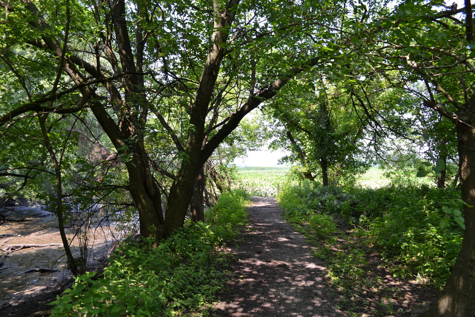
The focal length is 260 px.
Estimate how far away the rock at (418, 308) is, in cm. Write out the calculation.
Opposite edges: (408, 312), (432, 303)
Actual span ~ 33.3 cm
Span in the image = sqrt((432 - 408)**2 + (312 - 303)**2) = 26 px
Distance = focal length * actual span / span in the image = 260 * 33.3 / 26 = 333.0 cm
